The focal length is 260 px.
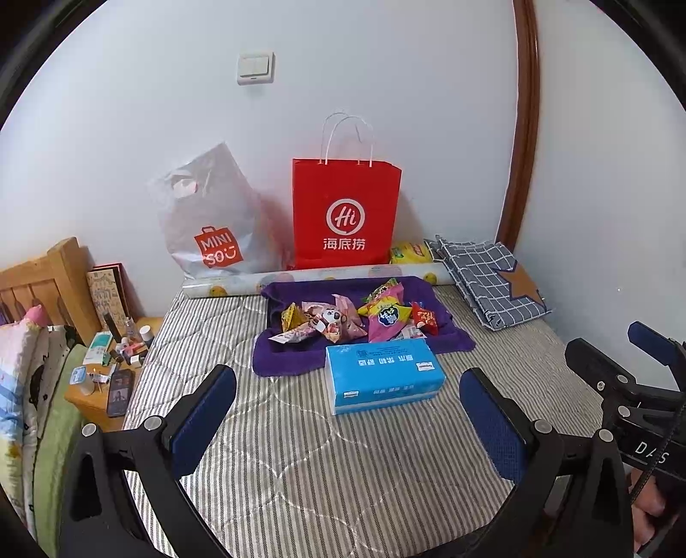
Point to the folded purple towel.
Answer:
(455, 339)

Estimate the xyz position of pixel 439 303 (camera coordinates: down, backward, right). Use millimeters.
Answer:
(23, -515, 185)

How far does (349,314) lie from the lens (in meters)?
0.463

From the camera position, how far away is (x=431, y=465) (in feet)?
0.891

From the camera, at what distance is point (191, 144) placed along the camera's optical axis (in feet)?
1.614

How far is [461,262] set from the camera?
595 mm

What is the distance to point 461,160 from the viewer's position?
25.58 inches

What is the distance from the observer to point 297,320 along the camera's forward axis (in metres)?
0.435

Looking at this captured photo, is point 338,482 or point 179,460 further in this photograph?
point 338,482

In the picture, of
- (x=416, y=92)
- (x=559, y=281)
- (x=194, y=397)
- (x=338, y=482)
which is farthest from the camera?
(x=559, y=281)

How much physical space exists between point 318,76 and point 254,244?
436mm

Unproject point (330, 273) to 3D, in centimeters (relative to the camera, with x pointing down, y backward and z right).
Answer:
(-4.0, -56.9, -3.9)

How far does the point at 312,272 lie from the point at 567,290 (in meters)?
0.695

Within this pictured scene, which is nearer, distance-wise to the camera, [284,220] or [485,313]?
[485,313]

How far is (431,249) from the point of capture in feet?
2.352

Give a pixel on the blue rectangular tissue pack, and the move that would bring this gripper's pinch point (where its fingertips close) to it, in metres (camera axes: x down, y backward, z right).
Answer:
(382, 375), offset (0.073, -0.199, 0.044)

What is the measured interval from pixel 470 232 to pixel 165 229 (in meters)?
0.860

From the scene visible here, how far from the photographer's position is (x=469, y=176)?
681 mm

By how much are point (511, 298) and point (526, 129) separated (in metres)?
0.549
